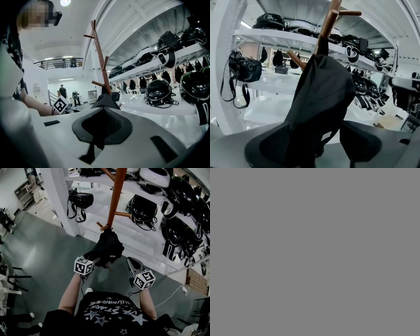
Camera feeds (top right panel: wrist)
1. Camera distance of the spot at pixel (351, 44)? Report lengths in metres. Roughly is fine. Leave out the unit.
0.65
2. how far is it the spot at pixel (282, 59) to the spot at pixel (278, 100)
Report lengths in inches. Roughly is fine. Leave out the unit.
26
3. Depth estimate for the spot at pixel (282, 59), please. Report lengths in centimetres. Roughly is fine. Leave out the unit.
104
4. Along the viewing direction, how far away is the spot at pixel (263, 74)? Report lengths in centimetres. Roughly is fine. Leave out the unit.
84
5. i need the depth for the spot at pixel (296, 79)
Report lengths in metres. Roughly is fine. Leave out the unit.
0.93
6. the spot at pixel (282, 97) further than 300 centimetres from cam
No.
